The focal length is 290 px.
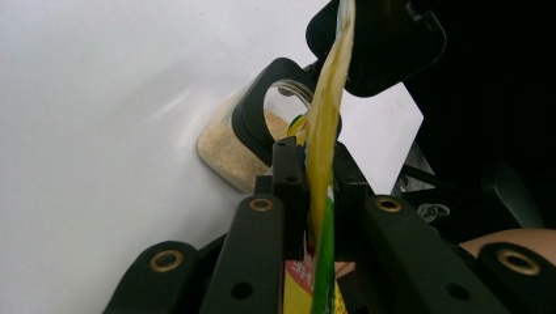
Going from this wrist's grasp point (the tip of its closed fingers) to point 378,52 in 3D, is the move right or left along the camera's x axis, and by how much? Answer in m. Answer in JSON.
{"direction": "right", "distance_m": 0.057}

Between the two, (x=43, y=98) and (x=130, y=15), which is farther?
(x=130, y=15)

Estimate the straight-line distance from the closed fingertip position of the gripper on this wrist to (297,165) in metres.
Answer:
0.02

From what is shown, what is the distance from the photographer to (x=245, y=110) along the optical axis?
172 mm

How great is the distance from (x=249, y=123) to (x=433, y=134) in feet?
4.26

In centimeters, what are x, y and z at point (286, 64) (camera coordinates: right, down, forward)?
(0.6, -6.5, 20.0)

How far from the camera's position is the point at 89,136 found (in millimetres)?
191

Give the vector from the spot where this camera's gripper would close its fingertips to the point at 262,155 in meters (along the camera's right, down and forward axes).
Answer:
(-0.019, -0.003, 0.066)

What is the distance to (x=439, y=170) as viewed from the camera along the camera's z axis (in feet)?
4.61

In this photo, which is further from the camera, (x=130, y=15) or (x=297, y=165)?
(x=130, y=15)

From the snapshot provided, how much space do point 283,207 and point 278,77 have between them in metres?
0.14

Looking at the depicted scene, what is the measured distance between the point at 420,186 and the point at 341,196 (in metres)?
1.56

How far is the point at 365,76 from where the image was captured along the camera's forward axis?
0.20 m

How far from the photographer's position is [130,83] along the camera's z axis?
214 millimetres

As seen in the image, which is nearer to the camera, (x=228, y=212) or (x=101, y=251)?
(x=101, y=251)

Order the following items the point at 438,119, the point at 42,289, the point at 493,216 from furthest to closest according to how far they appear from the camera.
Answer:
the point at 438,119 > the point at 493,216 > the point at 42,289

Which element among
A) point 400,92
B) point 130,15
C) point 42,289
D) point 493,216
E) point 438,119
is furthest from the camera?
point 438,119

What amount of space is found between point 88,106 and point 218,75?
0.11 m

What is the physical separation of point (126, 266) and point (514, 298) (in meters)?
0.20

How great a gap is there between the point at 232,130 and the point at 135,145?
79mm

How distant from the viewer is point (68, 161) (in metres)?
0.18

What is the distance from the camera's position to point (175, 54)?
0.24 metres

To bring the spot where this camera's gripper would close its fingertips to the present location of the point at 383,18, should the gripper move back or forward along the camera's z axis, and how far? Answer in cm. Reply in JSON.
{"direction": "forward", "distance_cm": 6.3}

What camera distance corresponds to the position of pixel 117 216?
0.625 feet

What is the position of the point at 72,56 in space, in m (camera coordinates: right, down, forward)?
(-0.142, -0.070, 0.195)

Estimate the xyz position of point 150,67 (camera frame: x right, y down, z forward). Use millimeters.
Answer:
(-102, -72, 226)

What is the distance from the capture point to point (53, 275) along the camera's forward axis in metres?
0.17
